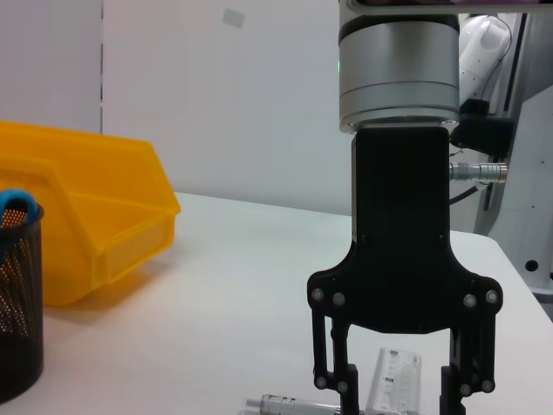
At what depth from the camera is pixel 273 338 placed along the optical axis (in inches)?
16.13

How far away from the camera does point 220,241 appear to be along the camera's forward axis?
2.031 feet

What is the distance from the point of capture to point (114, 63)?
802mm

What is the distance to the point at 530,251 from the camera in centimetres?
187.1

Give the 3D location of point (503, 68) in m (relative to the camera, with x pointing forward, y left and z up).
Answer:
(1.826, -0.767, 0.471)

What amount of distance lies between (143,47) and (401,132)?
0.663 metres

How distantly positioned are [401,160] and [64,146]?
1.314ft

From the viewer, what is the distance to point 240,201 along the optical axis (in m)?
0.812

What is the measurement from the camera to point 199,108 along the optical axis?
80.2cm

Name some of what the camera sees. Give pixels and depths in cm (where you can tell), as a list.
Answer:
- pen (289, 403): 31.3 cm
- yellow bin (92, 217)
- ruler (393, 377): 36.2 cm

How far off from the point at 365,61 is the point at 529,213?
1836mm

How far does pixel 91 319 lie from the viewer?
0.411 meters

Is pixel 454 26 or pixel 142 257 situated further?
pixel 142 257

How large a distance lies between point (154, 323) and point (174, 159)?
450mm

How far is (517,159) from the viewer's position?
181.8cm

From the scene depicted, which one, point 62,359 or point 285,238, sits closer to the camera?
point 62,359

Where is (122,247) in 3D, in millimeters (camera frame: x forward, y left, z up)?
(416, 121, -31)

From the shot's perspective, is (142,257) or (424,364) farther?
(142,257)
